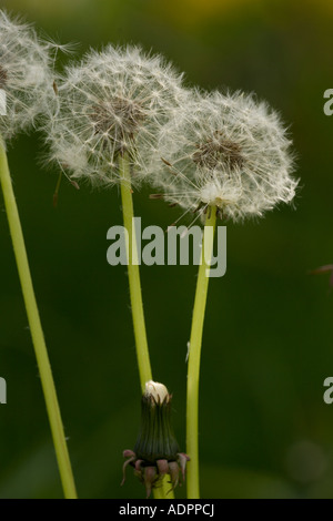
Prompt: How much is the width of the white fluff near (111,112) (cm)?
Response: 4.4 cm

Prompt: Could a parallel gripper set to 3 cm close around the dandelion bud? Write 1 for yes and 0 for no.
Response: 1

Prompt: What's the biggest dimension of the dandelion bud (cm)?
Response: 3.2 cm

